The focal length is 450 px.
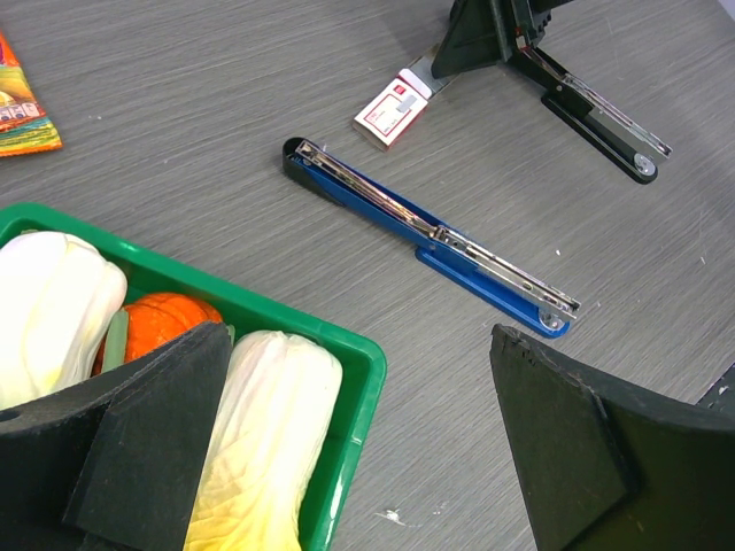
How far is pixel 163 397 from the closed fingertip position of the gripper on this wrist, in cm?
6.5

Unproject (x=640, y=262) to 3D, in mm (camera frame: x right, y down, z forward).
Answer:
(277, -16, 456)

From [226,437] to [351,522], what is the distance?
12.9 centimetres

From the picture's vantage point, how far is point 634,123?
0.482 metres

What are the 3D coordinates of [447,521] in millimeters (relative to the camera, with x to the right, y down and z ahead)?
(58, 179, 329)

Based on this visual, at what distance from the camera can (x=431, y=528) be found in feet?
1.064

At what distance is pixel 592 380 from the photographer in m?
0.094

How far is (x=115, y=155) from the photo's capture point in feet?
1.120

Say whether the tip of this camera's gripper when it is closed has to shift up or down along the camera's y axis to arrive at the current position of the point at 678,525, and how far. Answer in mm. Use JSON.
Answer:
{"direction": "down", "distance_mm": 18}

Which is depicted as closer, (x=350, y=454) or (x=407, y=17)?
(x=350, y=454)

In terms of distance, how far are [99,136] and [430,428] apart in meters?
0.339

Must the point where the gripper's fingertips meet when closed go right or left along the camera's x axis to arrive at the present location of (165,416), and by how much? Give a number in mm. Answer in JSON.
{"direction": "left", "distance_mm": 43}

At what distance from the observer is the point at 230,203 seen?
0.355 metres

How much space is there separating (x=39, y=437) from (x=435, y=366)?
32.0 cm

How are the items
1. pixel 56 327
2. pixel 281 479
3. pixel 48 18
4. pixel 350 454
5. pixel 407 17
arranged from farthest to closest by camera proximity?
pixel 407 17 → pixel 48 18 → pixel 350 454 → pixel 281 479 → pixel 56 327

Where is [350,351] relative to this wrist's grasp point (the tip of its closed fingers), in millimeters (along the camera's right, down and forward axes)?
(-8, 29, 138)

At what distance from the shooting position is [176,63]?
379 mm

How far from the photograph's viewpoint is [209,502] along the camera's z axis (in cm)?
22.0

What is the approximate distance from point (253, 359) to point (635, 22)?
644 mm

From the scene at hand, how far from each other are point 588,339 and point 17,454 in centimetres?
43.2

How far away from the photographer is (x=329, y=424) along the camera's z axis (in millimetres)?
288

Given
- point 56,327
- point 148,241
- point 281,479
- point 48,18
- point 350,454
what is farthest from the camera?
point 48,18

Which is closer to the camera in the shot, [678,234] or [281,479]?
[281,479]

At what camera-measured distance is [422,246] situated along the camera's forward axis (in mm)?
379

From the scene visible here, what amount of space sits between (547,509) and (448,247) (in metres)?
0.277

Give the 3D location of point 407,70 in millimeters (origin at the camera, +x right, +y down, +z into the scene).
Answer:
(37, -200, 432)

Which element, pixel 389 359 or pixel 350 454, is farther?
pixel 389 359
